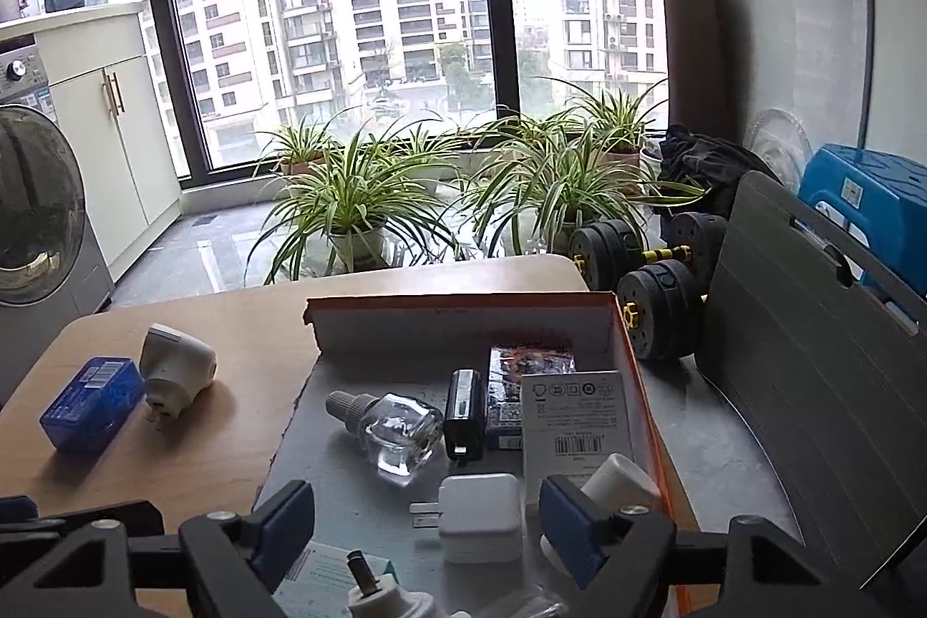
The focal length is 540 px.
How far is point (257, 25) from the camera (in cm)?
158.5
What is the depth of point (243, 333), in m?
0.468
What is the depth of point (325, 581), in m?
0.227
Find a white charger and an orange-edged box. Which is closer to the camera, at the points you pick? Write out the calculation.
White charger: pixel (484, 514), depth ≈ 25.3 cm
Orange-edged box: pixel (631, 360), depth ≈ 30.6 cm
Compare the depths: 25.3 < 30.6
Closer to the camera: white charger
